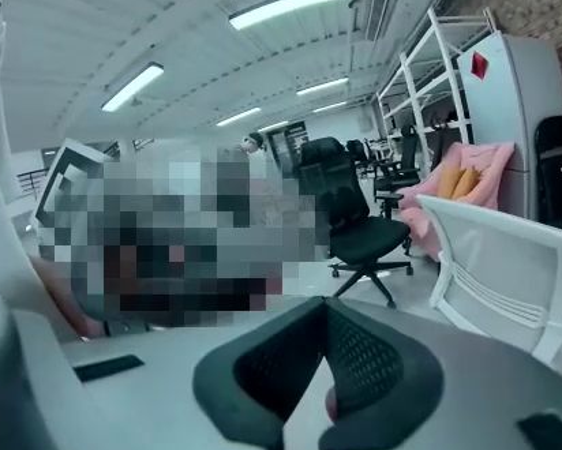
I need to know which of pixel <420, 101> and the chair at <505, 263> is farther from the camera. pixel <420, 101>
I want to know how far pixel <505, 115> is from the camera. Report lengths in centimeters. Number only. 64.2
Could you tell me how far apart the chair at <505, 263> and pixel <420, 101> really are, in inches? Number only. 99.2
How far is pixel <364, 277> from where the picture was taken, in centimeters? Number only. 156.8
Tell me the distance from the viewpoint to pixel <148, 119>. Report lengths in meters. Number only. 3.907
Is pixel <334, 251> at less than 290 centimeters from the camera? Yep
